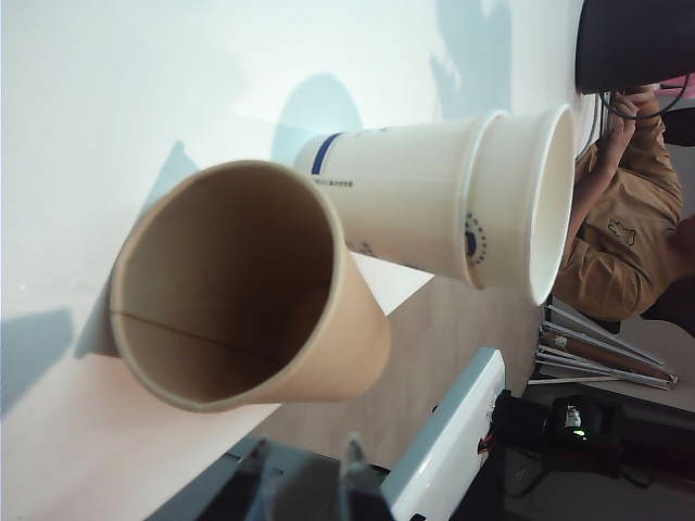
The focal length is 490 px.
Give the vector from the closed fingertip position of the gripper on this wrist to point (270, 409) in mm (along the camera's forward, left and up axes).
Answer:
(144, 32, -34)

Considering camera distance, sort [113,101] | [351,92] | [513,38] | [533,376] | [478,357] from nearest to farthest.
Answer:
[113,101]
[351,92]
[513,38]
[478,357]
[533,376]

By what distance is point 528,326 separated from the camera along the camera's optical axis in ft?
15.37

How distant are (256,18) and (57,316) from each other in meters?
0.13

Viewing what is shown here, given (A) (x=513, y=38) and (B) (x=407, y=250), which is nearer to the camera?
(B) (x=407, y=250)

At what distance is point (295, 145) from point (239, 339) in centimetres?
8.9

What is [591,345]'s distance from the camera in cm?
507.7

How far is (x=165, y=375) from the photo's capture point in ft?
0.48

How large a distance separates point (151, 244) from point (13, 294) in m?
0.04

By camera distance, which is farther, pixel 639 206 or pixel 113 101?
pixel 639 206

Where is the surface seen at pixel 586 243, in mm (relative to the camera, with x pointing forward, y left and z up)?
(1345, -625, 50)

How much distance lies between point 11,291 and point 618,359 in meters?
5.61

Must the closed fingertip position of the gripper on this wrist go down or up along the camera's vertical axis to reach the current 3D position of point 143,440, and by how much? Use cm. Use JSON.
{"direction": "down", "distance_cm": 2.6}

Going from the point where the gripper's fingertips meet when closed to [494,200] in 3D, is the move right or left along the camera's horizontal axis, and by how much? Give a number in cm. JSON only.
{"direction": "right", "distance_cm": 5.6}

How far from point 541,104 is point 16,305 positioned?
0.60 meters

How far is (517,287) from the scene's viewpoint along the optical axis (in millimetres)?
180

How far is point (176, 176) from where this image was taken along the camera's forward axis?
0.564 ft

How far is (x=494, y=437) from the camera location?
617 millimetres

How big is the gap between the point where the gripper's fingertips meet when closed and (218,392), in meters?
0.07

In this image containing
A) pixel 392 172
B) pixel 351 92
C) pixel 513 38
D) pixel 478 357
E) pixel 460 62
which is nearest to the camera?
pixel 392 172

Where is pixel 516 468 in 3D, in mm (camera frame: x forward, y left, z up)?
(630, -203, -263)

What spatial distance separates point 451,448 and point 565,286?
3.224 feet

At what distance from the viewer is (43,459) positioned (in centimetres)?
14.7

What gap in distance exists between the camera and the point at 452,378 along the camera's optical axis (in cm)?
299.9

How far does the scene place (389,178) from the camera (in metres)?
0.19

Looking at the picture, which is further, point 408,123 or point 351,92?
point 408,123

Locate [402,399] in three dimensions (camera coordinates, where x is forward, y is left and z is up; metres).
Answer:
(2.403, -0.221, -0.674)
